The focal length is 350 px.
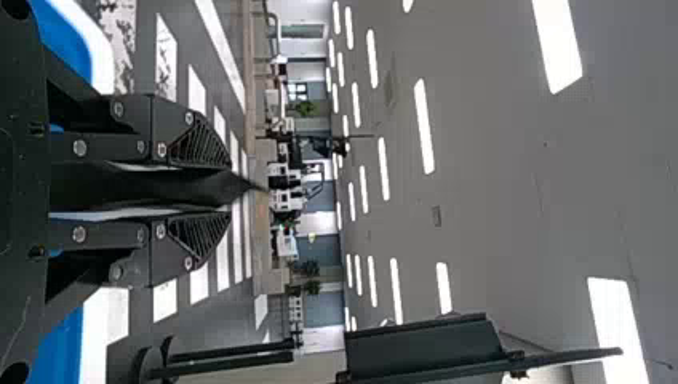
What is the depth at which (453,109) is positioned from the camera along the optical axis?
3609 millimetres

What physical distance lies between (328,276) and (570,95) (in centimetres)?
1019.0

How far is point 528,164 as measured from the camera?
2505mm

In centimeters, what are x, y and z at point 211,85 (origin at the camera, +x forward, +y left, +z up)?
(405.4, 150.3, 123.0)

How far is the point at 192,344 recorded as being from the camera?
2843 mm

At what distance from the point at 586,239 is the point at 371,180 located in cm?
563.0

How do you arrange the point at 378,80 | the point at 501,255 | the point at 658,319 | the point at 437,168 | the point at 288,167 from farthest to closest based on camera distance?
the point at 288,167, the point at 378,80, the point at 437,168, the point at 501,255, the point at 658,319

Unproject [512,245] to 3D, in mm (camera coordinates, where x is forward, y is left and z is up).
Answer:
(2759, -1382, -445)

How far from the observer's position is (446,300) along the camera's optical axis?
13.396ft

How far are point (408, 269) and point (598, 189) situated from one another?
3.79 metres

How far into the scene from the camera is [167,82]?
2.69m

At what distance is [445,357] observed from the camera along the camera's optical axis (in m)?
1.51

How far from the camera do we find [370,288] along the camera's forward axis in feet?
28.00

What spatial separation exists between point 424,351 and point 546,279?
1379mm

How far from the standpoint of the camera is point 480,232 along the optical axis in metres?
3.25

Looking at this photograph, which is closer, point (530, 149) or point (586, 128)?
point (586, 128)

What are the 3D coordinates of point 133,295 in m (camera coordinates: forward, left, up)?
(1.961, 1.177, -0.601)

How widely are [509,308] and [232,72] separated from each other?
4.84m

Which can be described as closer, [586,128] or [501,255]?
[586,128]

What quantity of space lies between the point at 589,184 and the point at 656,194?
1.228 ft

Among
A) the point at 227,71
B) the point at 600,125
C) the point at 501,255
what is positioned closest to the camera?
the point at 600,125

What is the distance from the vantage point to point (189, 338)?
2.77 m

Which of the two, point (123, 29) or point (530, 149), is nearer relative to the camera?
point (123, 29)
